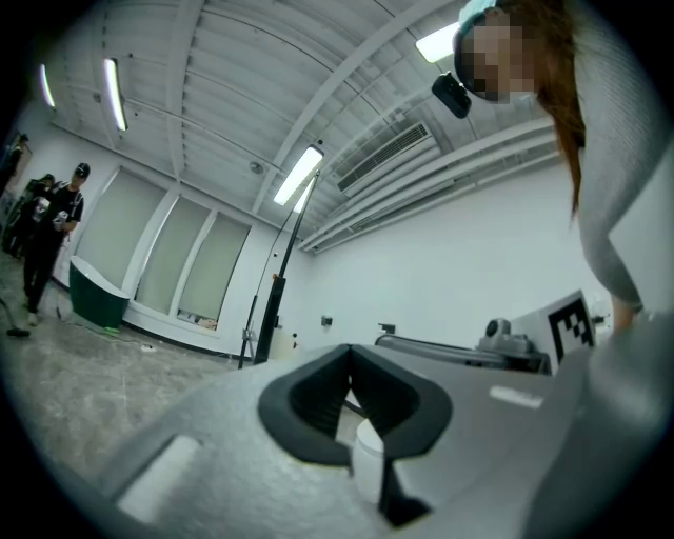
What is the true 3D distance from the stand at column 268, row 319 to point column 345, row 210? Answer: 1.97 meters
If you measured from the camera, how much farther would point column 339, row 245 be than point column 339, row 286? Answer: 0.45 meters
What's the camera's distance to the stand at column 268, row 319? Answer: 0.45 meters
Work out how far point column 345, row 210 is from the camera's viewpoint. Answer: 2.15 meters
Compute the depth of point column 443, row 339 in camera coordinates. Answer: 1.11 meters
